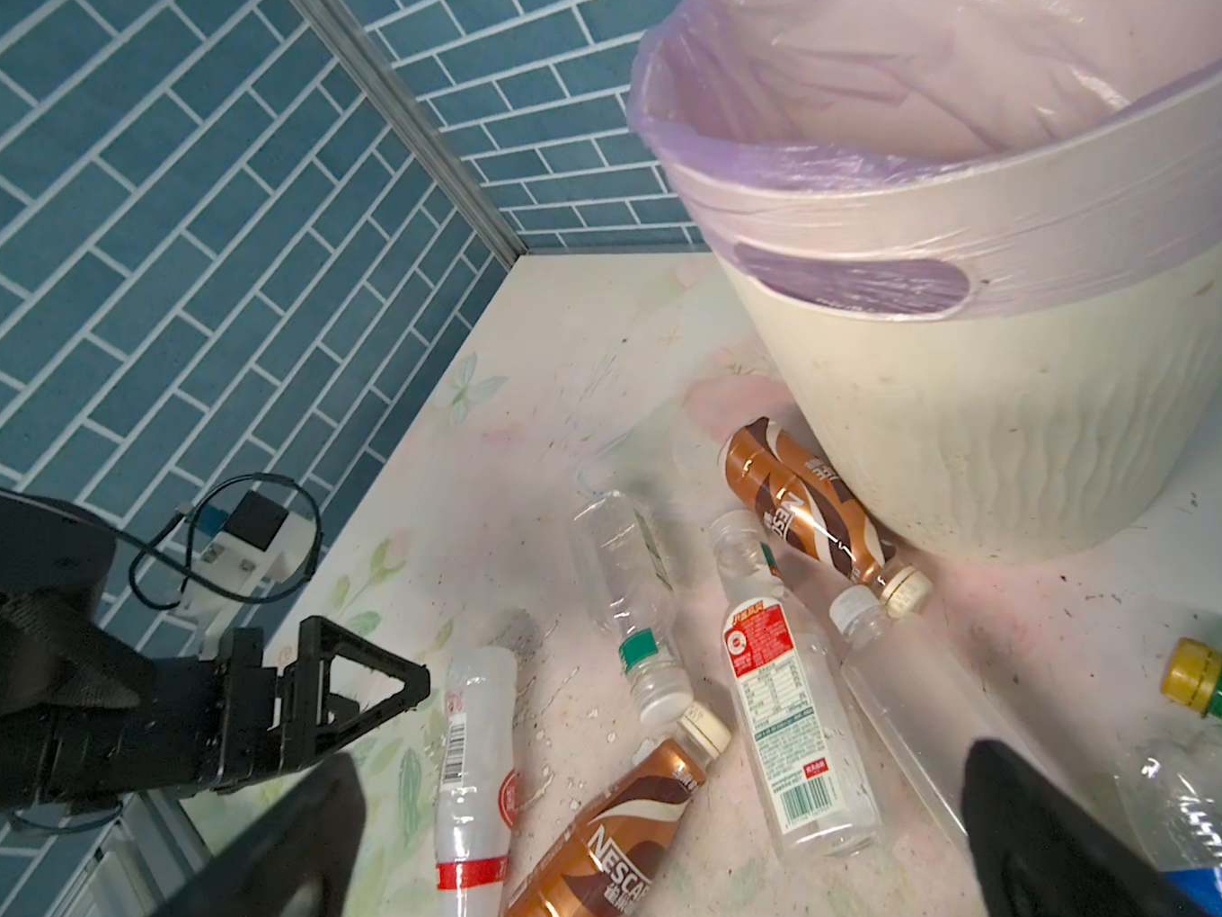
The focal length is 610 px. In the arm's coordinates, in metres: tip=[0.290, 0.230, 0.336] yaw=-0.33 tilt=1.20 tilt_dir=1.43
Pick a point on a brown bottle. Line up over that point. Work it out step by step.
Brown bottle: pixel (583, 889)
Going straight down, the gripper lands at: (918, 909)
Error right in the picture ≈ -0.173 m
Error up in the picture ≈ 0.012 m
Picture right, in the arm's axes = (cos(yaw), sin(yaw)) = (cos(-0.33), sin(-0.33)) = (0.946, -0.324)
Picture up, in the arm's axes = (-sin(yaw), cos(yaw)) = (0.324, 0.946)
Move = error right × picture right + error up × picture up = -0.173 × (0.946, -0.324) + 0.012 × (0.324, 0.946) = (-0.160, 0.067) m
New position = tip + move = (0.290, 0.230) + (-0.160, 0.067) = (0.130, 0.297) m
Distance to move = √((-0.160)² + 0.067²) = 0.173 m
Lined up to begin with (within 0.02 m)? 0.173 ≥ 0.02, so no
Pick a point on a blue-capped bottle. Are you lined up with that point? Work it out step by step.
Blue-capped bottle: pixel (1218, 822)
Going straight down, the gripper lands at: (918, 909)
Error right in the picture ≈ 0.135 m
Error up in the picture ≈ 0.021 m
Picture right, in the arm's axes = (cos(yaw), sin(yaw)) = (cos(-0.33), sin(-0.33)) = (0.946, -0.324)
Picture up, in the arm's axes = (-sin(yaw), cos(yaw)) = (0.324, 0.946)
Move = error right × picture right + error up × picture up = 0.135 × (0.946, -0.324) + 0.021 × (0.324, 0.946) = (0.135, -0.024) m
New position = tip + move = (0.290, 0.230) + (0.135, -0.024) = (0.425, 0.206) m
Distance to move = √(0.135² + (-0.024)²) = 0.137 m
Lined up (within 0.02 m)? 0.137 ≥ 0.02, so no
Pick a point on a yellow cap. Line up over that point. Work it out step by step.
Yellow cap: pixel (1194, 664)
Going straight down, the gripper lands at: (918, 909)
Error right in the picture ≈ 0.155 m
Error up in the picture ≈ 0.082 m
Picture right, in the arm's axes = (cos(yaw), sin(yaw)) = (cos(-0.33), sin(-0.33)) = (0.946, -0.324)
Picture up, in the arm's axes = (-sin(yaw), cos(yaw)) = (0.324, 0.946)
Move = error right × picture right + error up × picture up = 0.155 × (0.946, -0.324) + 0.082 × (0.324, 0.946) = (0.173, 0.027) m
New position = tip + move = (0.290, 0.230) + (0.173, 0.027) = (0.463, 0.257) m
Distance to move = √(0.173² + 0.027²) = 0.175 m
Lined up to begin with (within 0.02 m)? 0.175 ≥ 0.02, so no
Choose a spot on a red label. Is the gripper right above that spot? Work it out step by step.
Red label: pixel (757, 638)
Going straight down, the gripper lands at: (918, 909)
Error right in the picture ≈ -0.054 m
Error up in the picture ≈ 0.125 m
Picture right, in the arm's axes = (cos(yaw), sin(yaw)) = (cos(-0.33), sin(-0.33)) = (0.946, -0.324)
Picture up, in the arm's axes = (-sin(yaw), cos(yaw)) = (0.324, 0.946)
Move = error right × picture right + error up × picture up = -0.054 × (0.946, -0.324) + 0.125 × (0.324, 0.946) = (-0.011, 0.136) m
New position = tip + move = (0.290, 0.230) + (-0.011, 0.136) = (0.279, 0.366) m
Distance to move = √((-0.011)² + 0.136²) = 0.136 m
Lined up (within 0.02 m)? 0.136 ≥ 0.02, so no
